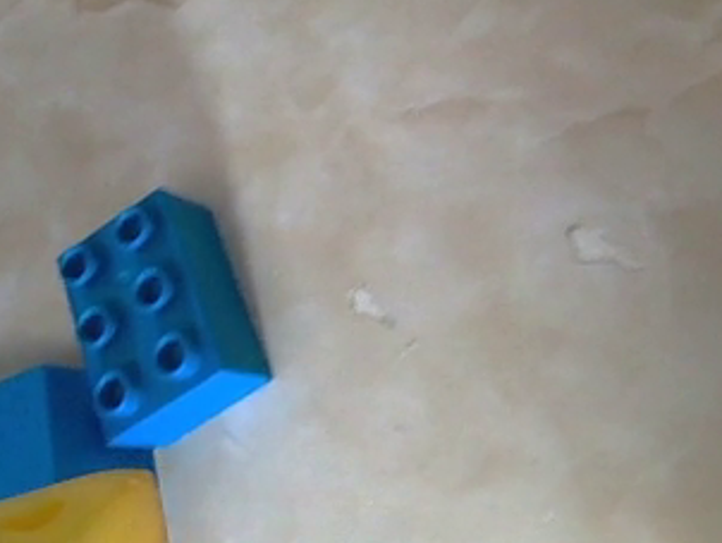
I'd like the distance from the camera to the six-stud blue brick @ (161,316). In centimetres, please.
Close to 21.3 centimetres.
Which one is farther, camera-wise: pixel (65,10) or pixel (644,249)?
pixel (65,10)
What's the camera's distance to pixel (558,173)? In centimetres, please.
I'd say 19.6 centimetres.
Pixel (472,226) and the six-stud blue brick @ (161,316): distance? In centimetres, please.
About 7.0 centimetres, straight-line.
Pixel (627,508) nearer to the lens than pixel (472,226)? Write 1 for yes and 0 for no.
1
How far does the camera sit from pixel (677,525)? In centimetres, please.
About 17.2 centimetres from the camera.
